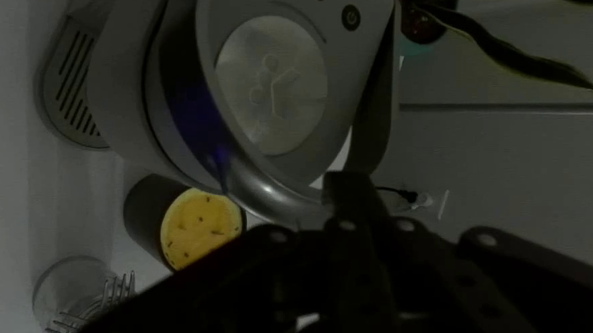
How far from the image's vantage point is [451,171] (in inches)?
42.46

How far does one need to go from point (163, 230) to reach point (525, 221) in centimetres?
75.5

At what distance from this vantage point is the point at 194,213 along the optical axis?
0.439 m

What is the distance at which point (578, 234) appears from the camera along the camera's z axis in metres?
0.891

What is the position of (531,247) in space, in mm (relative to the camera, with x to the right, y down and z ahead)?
(56, 19, 122)

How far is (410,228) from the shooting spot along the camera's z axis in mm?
130

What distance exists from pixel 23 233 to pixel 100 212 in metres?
0.071

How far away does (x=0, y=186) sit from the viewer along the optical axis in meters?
0.423

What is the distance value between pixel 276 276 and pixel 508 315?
0.161ft

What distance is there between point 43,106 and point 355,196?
380 millimetres

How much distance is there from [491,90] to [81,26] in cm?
78.3

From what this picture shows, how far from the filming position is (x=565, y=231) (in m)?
0.905

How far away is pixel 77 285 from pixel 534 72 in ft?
1.628

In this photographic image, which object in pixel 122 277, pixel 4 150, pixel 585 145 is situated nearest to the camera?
pixel 4 150

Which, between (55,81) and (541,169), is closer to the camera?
(55,81)

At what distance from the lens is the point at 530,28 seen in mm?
1041

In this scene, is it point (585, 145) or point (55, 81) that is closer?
point (55, 81)

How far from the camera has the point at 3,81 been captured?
1.362 feet

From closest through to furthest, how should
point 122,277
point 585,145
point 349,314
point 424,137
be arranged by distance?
point 349,314 → point 122,277 → point 585,145 → point 424,137

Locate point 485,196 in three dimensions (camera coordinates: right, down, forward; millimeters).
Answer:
(374, 59, 1014)

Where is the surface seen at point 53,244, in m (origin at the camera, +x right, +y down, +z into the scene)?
(-0.231, 0.074, 0.457)

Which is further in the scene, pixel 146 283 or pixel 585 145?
pixel 585 145

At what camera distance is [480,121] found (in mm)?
1045
